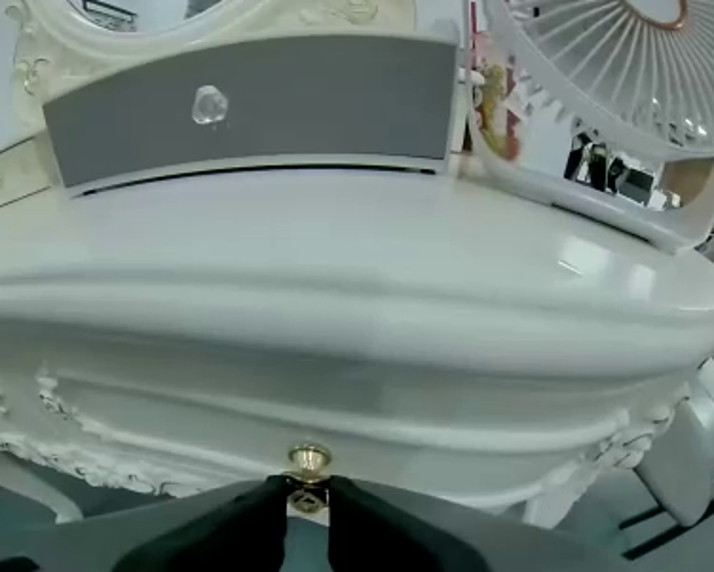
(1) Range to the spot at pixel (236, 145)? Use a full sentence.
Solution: The distance between the camera and the spot at pixel (236, 145) comes out to 139mm.
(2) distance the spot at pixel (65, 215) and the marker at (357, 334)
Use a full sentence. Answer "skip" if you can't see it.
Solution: skip
